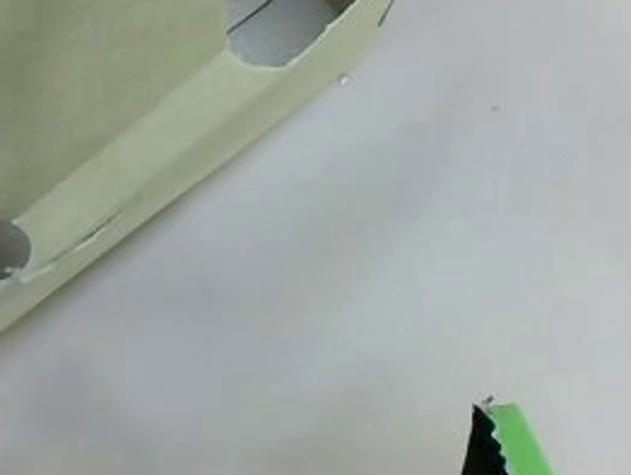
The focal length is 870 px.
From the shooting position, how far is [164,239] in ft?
0.78

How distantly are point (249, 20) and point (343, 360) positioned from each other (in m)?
0.10

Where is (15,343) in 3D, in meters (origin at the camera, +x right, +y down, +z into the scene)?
(-0.084, 0.030, 0.234)

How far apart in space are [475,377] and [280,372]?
0.177 ft

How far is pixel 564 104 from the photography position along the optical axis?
0.799 ft

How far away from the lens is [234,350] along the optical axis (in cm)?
23.6

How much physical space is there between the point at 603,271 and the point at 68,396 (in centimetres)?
15.5

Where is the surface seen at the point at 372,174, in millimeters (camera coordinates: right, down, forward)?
(16, -17, 240)

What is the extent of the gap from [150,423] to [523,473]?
14.1 cm

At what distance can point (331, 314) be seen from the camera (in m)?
0.24

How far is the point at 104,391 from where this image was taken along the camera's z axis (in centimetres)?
23.4

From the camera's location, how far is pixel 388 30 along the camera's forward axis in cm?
24.3

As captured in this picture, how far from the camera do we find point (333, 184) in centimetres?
24.0

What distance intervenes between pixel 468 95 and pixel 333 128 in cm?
4.0

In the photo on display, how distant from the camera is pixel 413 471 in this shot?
9.30 inches

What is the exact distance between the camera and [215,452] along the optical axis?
9.24 inches

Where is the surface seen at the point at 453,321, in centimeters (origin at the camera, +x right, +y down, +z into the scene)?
(3.9, 2.3, 23.9)
